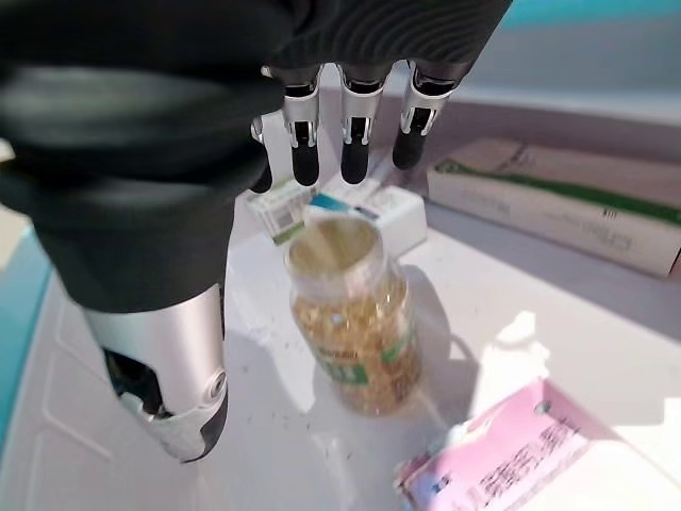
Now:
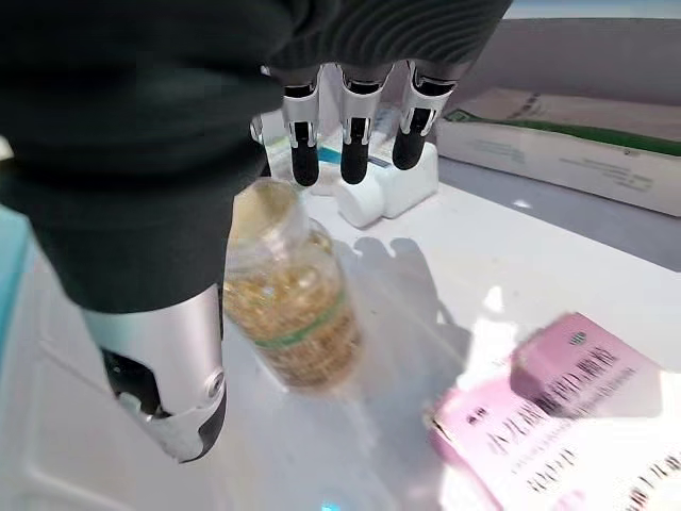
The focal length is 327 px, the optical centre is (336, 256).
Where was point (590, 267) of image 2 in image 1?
[568, 325]
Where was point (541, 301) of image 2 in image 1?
[519, 358]
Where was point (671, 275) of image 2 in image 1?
[647, 336]
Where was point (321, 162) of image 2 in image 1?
[319, 205]
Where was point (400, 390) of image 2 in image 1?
[379, 445]
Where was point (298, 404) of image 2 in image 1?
[281, 454]
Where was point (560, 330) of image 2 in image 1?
[527, 397]
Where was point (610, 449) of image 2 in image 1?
out of view
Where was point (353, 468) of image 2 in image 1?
out of view
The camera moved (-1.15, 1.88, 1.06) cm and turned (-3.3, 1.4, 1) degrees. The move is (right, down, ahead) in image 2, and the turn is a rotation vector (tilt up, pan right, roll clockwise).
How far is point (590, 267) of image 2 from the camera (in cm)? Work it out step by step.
In image 1: (568, 325)
Lens distortion: small
Corrected for the turn = (568, 325) rotated by (3.3, -1.4, -1) degrees = (555, 301)
Disparity in x = 555 - 590 = -35 px
Pixels from centre = 555 - 336 = 219 px
Depth = (focal length × move right - pixels from centre × move ahead) / disparity = (327 × (-1.15) - 219 × 1.06) / (-35) = (-376.05 - 232.14) / (-35) = -608.19 / (-35) = 17.4 cm
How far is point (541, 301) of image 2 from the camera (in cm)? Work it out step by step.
In image 1: (519, 358)
Lens distortion: small
Corrected for the turn = (519, 358) rotated by (3.3, -1.4, -1) degrees = (507, 333)
Disparity in x = 507 - 541 = -34 px
Pixels from centre = 507 - 336 = 171 px
Depth = (focal length × move right - pixels from centre × move ahead) / disparity = (327 × (-1.15) - 171 × 1.06) / (-34) = (-376.05 - 181.26) / (-34) = -557.31 / (-34) = 16.4 cm
